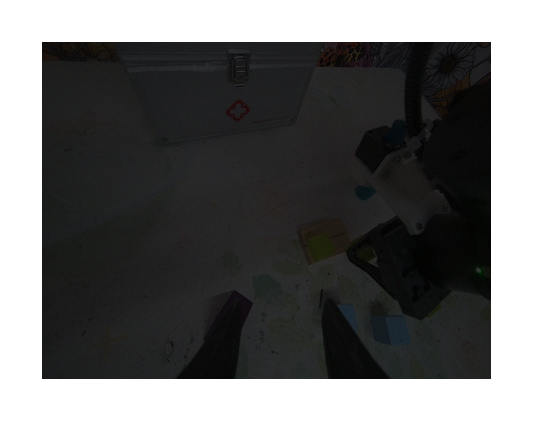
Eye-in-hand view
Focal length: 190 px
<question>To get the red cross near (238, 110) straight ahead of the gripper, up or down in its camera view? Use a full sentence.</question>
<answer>For pointing at the red cross near (238, 110), the required shift in the wrist image is up.</answer>
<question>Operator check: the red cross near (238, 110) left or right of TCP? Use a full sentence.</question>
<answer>In this image, the red cross near (238, 110) sits on the gripper's left.</answer>
